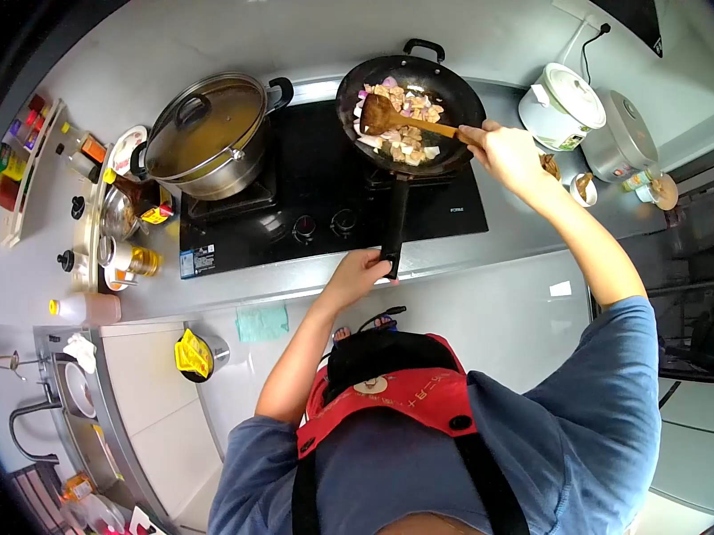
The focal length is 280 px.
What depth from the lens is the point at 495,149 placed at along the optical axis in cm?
29.6

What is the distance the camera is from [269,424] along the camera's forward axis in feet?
1.081

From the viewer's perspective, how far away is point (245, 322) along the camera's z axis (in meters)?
1.377

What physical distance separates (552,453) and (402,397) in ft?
0.670

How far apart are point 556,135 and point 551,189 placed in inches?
23.12

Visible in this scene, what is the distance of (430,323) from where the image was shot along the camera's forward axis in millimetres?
1521

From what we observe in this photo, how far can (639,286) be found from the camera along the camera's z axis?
0.213 meters

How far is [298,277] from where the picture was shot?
2.047ft

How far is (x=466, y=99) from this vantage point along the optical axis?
52.4cm

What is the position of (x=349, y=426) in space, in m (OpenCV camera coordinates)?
(-0.011, 0.187, 0.286)

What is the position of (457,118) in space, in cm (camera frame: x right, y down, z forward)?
(23.6, -36.3, 56.2)

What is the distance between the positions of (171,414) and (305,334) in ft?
5.024

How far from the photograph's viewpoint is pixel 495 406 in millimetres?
270

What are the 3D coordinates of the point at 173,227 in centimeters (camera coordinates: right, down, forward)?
(-50.1, -10.6, 62.1)

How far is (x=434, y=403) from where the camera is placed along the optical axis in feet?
0.951

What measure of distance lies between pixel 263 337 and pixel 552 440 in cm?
136.1

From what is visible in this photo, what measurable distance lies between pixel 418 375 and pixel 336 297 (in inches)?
6.18

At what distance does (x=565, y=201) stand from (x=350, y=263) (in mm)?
310
